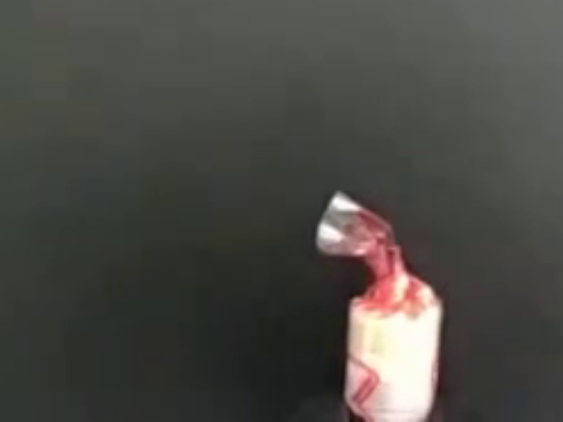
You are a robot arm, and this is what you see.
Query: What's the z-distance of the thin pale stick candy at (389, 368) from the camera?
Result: 8.9 cm
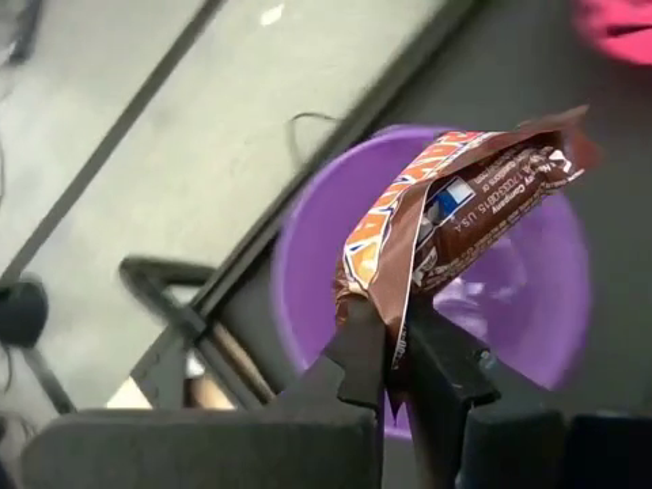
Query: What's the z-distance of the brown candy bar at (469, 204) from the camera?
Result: 10.3 cm
